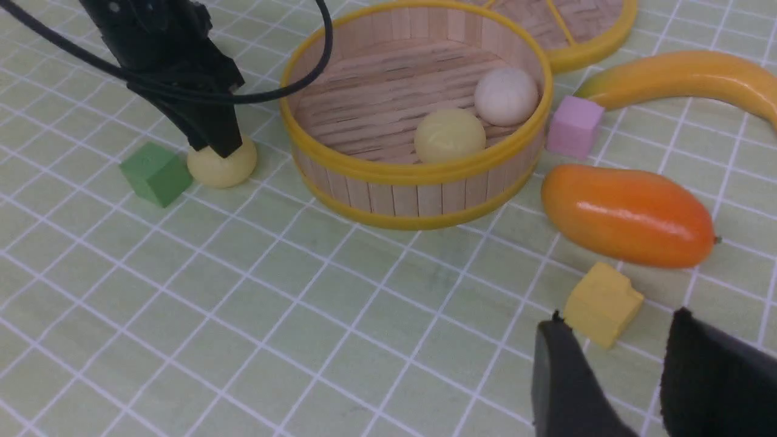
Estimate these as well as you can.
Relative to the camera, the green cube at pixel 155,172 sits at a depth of 44.3 centimetres.
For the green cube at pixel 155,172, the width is 4.8 centimetres.
